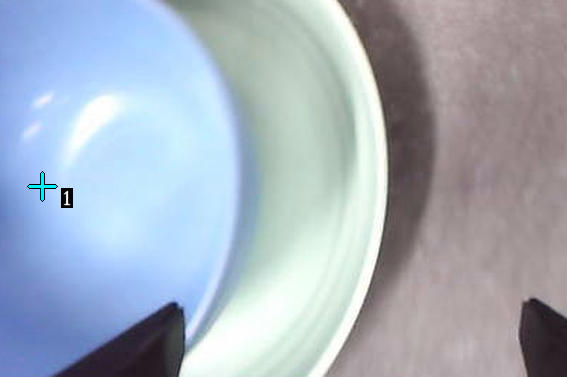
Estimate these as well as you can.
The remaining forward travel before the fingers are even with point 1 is 13.0 cm.
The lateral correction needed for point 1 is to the left.
